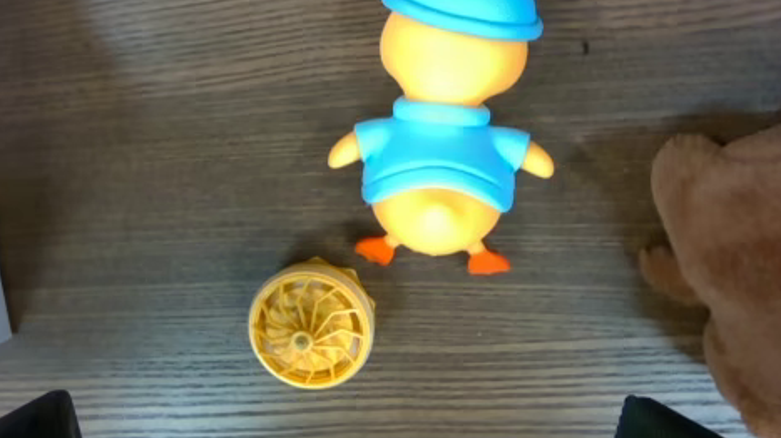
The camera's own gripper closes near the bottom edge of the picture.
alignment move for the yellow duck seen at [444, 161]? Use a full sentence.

Before approaching the yellow duck seen at [444, 161], the arm must first move 0.030 m right and 0.015 m up.

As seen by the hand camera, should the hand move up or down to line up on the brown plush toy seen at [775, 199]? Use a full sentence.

In the camera picture, the vertical way to aim at the brown plush toy seen at [775, 199] is up.

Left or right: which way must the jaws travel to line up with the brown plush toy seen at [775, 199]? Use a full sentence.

To bring the tool in line with the brown plush toy seen at [775, 199], nudge it right.

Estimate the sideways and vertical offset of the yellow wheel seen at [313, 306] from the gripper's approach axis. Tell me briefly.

Go 0.016 m left and 0.050 m down.

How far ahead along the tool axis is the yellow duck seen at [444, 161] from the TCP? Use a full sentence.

Projected onto the approach axis, the distance from the fingertips to the yellow duck seen at [444, 161] comes to 0.099 m.

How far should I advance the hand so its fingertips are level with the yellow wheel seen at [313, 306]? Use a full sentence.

The fingertips would draw even with the yellow wheel seen at [313, 306] after a forward move of 0.111 m.

